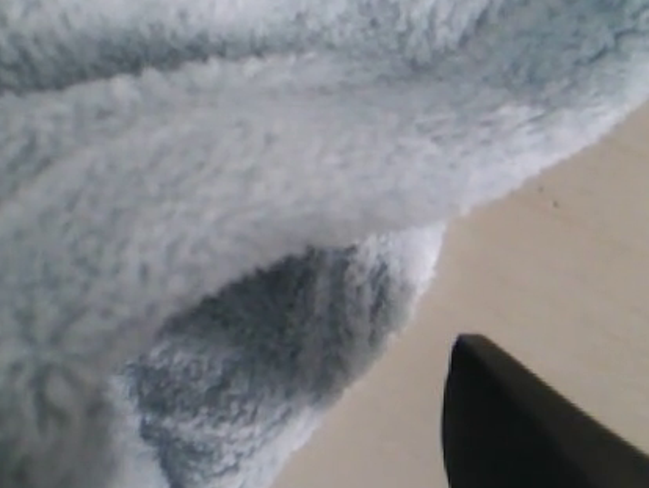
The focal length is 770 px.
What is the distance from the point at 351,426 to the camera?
0.484 feet

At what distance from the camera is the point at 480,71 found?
11.6 centimetres

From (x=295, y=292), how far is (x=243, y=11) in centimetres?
4.6

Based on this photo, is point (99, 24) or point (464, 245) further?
point (464, 245)

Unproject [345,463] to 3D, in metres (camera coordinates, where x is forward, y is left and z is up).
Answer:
(0.149, -0.004, -0.041)

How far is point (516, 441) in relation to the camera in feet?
0.299

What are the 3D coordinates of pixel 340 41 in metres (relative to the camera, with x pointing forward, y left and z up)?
(0.121, -0.003, 0.032)

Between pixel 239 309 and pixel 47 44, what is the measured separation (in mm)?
51

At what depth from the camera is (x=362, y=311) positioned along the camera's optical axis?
126 millimetres

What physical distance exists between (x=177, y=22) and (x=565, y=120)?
0.187 ft

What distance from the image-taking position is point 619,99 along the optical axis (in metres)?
0.110

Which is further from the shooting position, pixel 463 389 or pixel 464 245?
pixel 464 245

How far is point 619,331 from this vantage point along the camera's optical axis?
5.34 inches

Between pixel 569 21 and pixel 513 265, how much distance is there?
0.138 feet

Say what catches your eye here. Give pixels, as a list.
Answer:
- towel [226, 160]

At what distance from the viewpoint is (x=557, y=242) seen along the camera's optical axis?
0.134 metres

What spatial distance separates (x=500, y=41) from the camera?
11.8 cm
